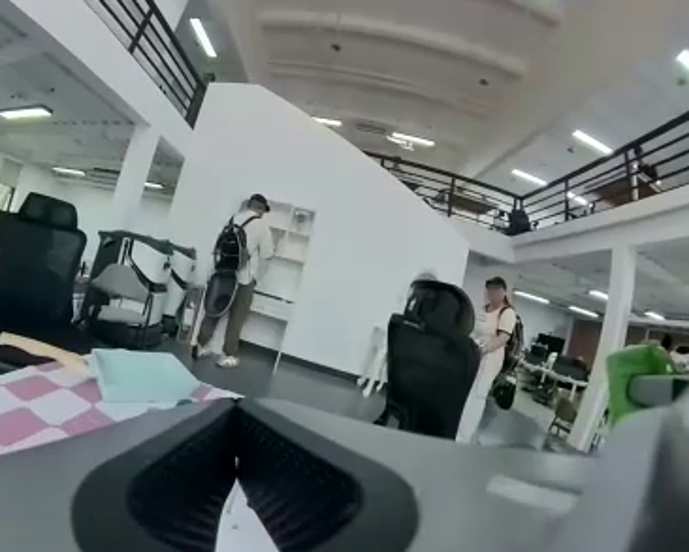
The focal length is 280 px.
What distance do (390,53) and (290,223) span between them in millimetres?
4846

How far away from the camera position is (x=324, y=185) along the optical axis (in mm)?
3479

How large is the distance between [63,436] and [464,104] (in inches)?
322.56

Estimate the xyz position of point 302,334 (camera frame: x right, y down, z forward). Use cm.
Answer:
(-48.5, 70.7, 339.2)

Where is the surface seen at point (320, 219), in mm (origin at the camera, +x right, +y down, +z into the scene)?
(-267, -685, 3449)

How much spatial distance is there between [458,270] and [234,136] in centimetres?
339.2

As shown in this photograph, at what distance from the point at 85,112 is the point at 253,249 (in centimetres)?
307.7

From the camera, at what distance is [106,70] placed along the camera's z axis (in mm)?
1502

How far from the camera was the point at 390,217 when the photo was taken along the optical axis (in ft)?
11.878

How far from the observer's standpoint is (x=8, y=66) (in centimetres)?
109.2

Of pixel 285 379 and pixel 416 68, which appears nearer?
pixel 285 379

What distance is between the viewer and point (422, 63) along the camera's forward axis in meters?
5.444

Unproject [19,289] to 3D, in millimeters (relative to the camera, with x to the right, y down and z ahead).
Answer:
(-1539, 92, 778)

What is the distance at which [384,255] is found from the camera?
3590 millimetres

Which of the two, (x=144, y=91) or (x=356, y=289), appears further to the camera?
(x=356, y=289)

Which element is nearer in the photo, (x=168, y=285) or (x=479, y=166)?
(x=168, y=285)

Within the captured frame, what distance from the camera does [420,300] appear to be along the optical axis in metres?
1.050

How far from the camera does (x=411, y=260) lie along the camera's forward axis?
12.016 ft

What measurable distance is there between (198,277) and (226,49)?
4.595m

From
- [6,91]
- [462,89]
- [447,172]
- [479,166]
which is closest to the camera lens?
[6,91]

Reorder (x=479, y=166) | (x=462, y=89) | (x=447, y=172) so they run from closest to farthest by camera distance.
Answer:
(x=447, y=172), (x=462, y=89), (x=479, y=166)

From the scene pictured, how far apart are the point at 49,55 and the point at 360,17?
17.779 feet

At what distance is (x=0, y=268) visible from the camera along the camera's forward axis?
68.6 centimetres
